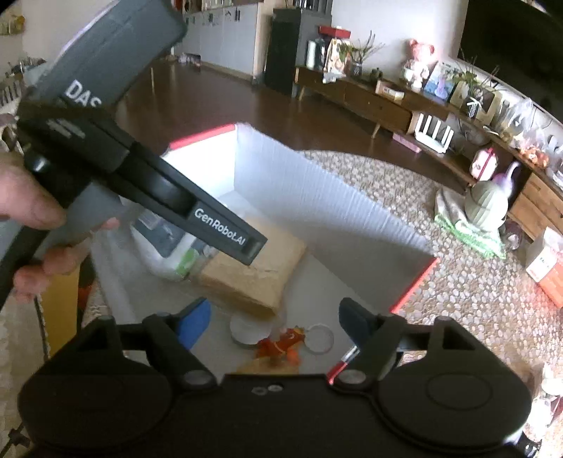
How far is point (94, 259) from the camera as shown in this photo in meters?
0.154

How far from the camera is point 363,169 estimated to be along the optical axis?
47.2 centimetres

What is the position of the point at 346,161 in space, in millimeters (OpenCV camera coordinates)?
(136, -157, 486)

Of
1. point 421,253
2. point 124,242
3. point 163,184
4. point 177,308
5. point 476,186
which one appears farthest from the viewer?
point 476,186

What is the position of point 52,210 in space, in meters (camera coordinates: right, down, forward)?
(-0.100, -0.014, 0.086)

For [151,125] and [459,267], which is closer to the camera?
[459,267]

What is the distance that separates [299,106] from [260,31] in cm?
110.1

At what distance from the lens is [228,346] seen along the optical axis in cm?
22.8

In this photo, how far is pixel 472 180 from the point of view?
1.241 m

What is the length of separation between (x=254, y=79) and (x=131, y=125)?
1.448 meters

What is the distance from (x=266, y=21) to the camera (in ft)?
6.648

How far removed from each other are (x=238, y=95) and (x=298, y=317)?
99.51 inches

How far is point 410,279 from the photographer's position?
0.210m

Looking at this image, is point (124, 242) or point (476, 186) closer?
point (124, 242)

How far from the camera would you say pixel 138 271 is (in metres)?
0.271

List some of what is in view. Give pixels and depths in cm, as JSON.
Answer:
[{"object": "orange feet", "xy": [282, 347], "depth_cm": 21.9}]

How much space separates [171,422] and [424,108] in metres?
1.911

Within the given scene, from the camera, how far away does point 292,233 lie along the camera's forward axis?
12.76 inches
